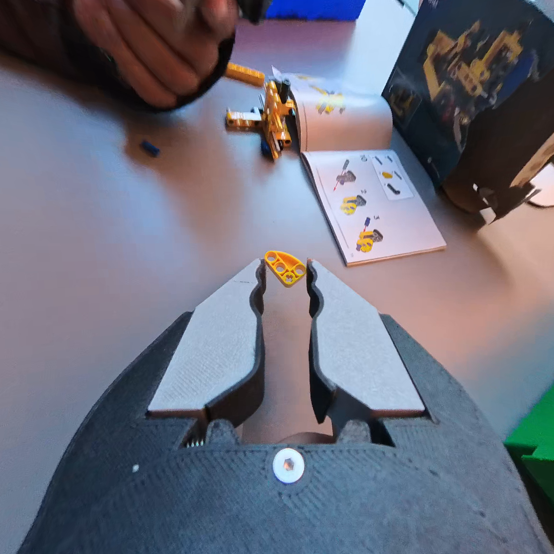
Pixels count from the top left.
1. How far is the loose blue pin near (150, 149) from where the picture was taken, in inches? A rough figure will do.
That's 8 inches.
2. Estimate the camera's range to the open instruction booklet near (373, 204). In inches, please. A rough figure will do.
I'd estimate 9 inches.
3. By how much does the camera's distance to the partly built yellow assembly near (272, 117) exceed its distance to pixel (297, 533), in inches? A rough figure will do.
Close to 7 inches.
